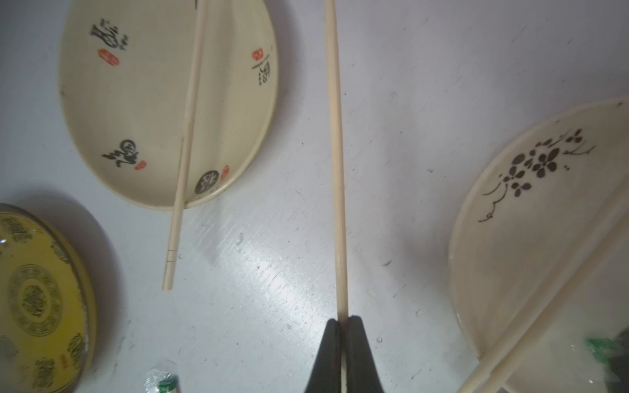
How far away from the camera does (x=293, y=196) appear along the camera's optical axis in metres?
0.149

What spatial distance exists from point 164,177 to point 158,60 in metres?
0.078

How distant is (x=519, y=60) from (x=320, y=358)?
0.178 m

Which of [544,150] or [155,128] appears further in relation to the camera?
[155,128]

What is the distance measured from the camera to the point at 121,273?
0.171 m

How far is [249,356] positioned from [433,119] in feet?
0.643

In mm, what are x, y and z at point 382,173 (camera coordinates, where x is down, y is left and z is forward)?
(-19, -34, 140)

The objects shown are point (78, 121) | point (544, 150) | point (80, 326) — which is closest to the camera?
point (544, 150)

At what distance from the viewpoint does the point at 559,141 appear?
4.78 inches

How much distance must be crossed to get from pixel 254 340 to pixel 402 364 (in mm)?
101

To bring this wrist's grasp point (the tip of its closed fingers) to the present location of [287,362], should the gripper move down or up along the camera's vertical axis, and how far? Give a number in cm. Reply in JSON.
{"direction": "down", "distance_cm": 5.2}

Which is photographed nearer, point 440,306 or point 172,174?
point 440,306

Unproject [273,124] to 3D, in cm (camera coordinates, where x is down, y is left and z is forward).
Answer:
(-5.0, 3.7, 14.7)

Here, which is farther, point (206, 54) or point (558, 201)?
point (206, 54)

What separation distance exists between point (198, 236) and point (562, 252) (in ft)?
0.752

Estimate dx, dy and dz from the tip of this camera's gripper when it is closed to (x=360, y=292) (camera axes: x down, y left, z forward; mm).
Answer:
(3, -20, 48)

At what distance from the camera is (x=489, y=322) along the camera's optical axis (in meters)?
0.129

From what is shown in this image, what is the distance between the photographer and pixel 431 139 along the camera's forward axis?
0.135 m

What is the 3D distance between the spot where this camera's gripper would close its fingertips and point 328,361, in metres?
0.027

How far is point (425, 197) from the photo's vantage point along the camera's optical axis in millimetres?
136

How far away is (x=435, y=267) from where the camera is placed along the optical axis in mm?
136

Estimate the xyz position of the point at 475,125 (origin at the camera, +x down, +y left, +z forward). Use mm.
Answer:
(-44, -87, 131)

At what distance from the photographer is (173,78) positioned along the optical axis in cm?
15.6

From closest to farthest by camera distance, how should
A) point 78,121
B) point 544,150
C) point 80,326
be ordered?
point 544,150 → point 78,121 → point 80,326

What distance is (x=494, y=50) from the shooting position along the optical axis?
0.425 ft

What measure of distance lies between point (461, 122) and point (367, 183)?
0.065 metres

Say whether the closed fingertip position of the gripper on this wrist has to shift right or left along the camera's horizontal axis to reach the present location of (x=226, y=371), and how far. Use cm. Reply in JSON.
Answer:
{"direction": "left", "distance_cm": 7.6}
